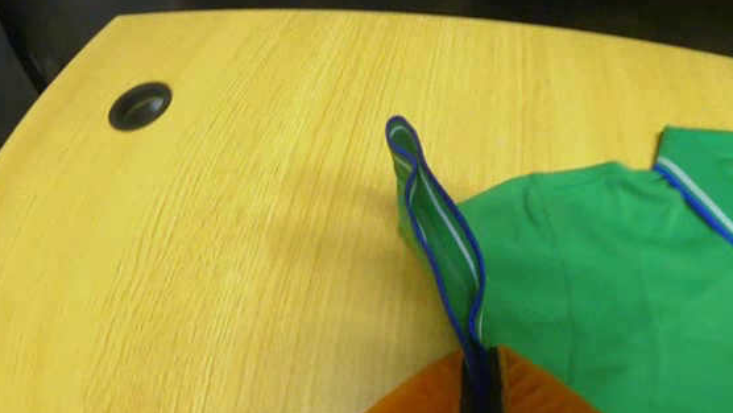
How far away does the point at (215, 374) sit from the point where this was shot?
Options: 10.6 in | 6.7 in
6.7 in
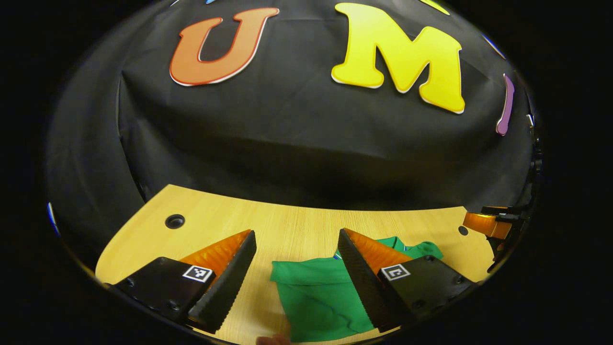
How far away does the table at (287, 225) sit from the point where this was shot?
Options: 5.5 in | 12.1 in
12.1 in
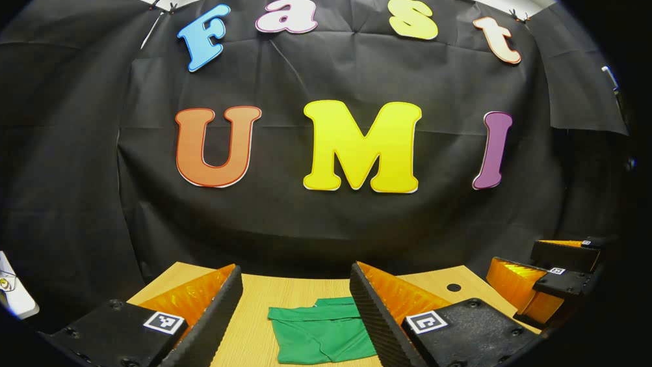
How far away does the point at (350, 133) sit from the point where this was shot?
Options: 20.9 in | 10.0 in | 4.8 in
20.9 in
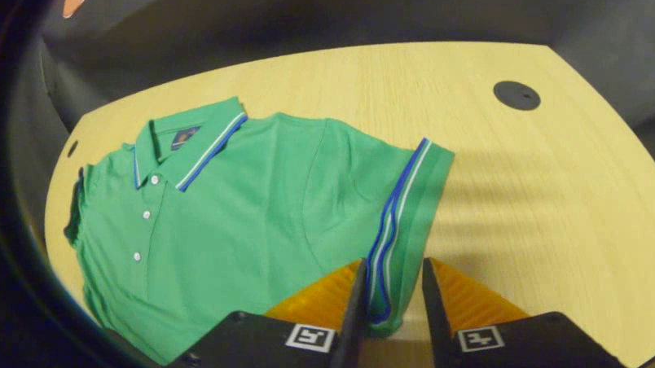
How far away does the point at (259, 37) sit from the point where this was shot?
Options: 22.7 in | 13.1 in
13.1 in
